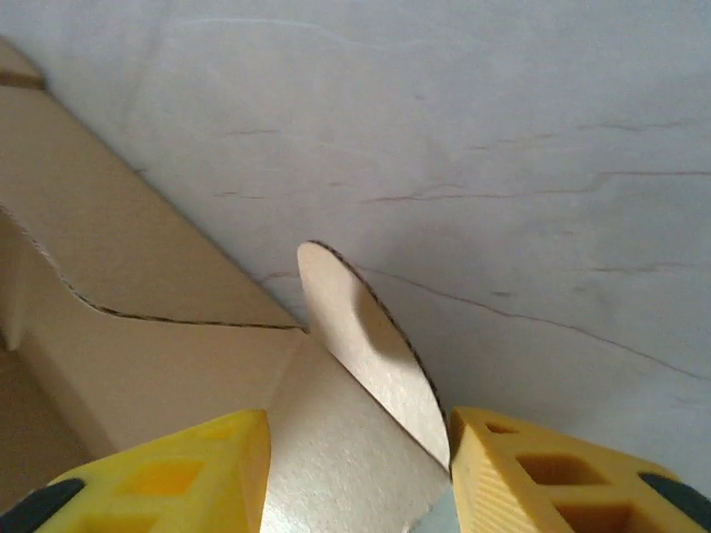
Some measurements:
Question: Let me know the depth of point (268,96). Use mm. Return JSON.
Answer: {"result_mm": 115}

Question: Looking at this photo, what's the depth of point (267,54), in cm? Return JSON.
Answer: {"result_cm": 11.3}

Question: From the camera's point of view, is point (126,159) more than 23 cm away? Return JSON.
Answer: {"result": false}

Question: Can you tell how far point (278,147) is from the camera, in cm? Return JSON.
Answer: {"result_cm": 11.5}

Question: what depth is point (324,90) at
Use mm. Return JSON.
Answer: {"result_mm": 105}

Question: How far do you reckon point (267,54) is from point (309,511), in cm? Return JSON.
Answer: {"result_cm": 12.7}

